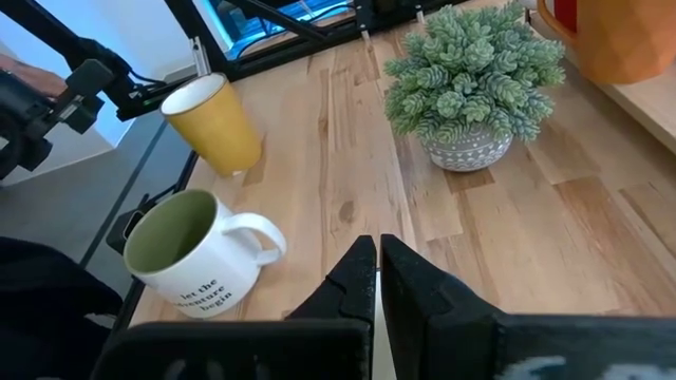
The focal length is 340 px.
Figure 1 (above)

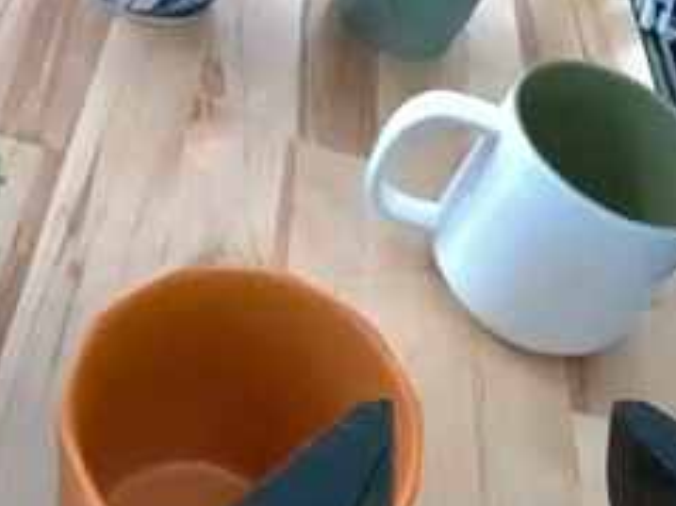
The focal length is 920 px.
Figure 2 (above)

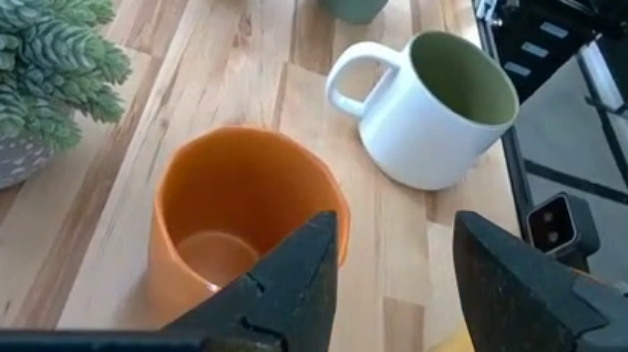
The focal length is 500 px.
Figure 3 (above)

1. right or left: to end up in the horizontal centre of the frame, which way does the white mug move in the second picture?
left
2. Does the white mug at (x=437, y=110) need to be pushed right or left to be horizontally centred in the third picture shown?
left
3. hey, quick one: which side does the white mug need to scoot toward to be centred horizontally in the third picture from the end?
right
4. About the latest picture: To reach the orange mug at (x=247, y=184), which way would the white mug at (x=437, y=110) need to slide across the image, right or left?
left
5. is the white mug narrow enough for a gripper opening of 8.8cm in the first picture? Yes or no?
no
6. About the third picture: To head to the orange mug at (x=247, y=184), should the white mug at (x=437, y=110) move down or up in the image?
down
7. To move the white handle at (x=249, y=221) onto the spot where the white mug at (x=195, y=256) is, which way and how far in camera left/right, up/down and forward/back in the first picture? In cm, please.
left: 4cm, down: 3cm, back: 2cm
